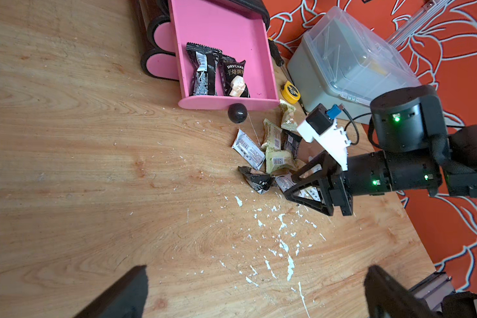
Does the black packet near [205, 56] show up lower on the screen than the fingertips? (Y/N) N.
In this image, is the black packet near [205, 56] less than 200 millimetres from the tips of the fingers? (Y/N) N.
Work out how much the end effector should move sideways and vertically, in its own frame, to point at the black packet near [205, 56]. Left 69 millimetres and up 61 millimetres.
